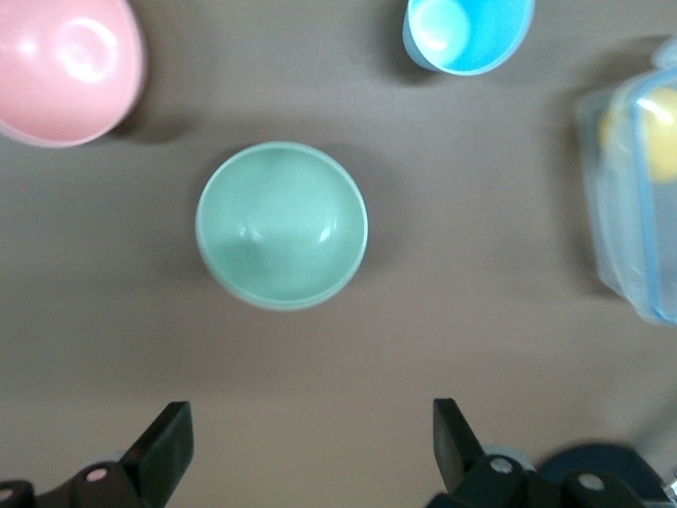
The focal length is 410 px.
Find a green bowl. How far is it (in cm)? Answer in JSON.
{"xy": [280, 222], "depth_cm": 36.6}
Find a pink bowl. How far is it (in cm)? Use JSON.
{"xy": [71, 53], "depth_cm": 31.8}
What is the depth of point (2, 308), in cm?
40.0
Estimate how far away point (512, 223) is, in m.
0.385
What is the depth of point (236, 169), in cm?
33.0
